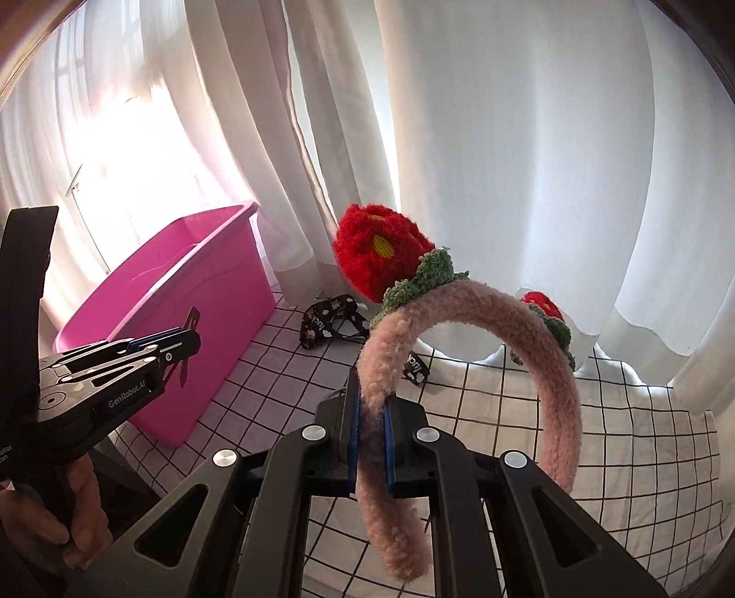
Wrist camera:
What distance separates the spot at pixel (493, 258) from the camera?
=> 28.3 centimeters
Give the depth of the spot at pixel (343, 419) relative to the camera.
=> 8.5 centimeters
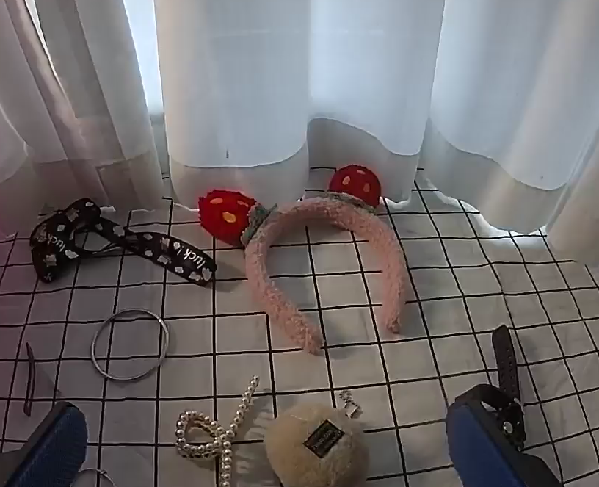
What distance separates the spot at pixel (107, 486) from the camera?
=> 28.0 centimeters
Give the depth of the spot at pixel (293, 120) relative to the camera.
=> 41.1 centimeters
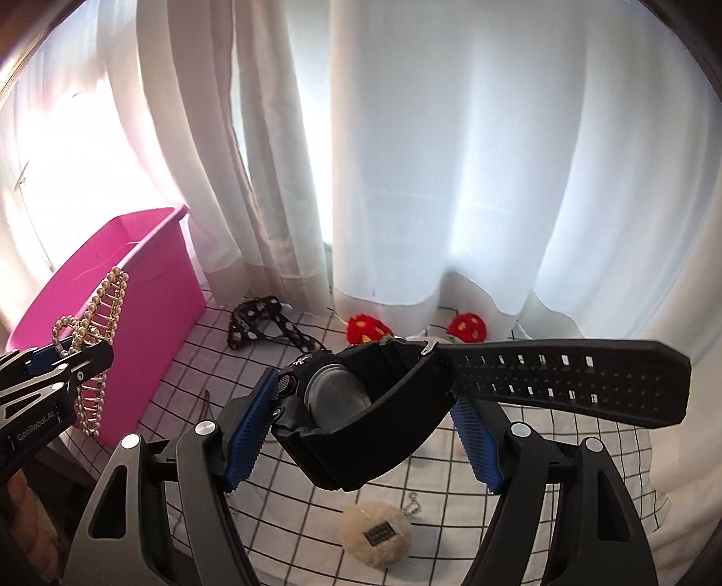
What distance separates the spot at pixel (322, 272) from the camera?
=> 37.6 centimeters
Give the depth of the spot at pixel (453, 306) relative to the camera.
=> 41.3 centimeters
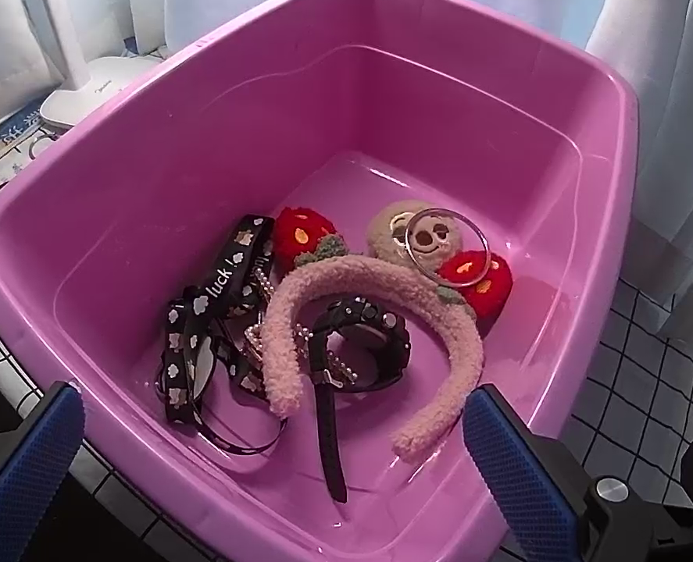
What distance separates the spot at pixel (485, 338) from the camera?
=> 35.4 centimeters
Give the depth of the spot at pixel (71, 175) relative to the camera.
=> 19.8 centimeters
